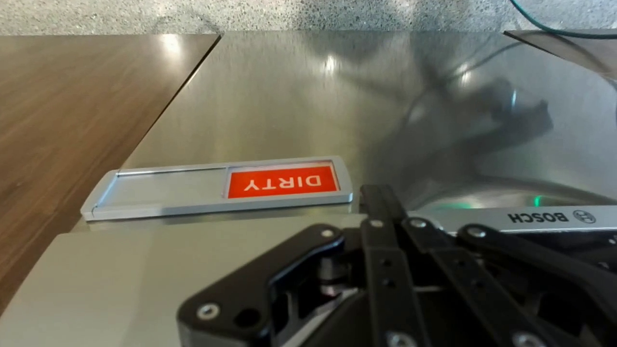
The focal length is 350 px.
Q: How much is the distance from the point at x=543, y=261 to the red DIRTY sign at pixel x=284, y=181?
A: approximately 17.1 cm
Q: How far into the scene is the red DIRTY sign at pixel x=284, y=181, counting from the camera?
A: approximately 25.0 cm
Q: Which one is less deep in the scene, the point at x=519, y=24 or the point at x=526, y=108?
A: the point at x=526, y=108
Q: How far is the point at x=306, y=259 located from the point at x=519, y=24?
A: approximately 95.4 cm
Q: In this picture, how far from the camera is the point at x=306, y=259?
A: approximately 10.6 cm
Q: quick check: the point at x=233, y=241 or the point at x=485, y=52 closer to cam?
A: the point at x=233, y=241
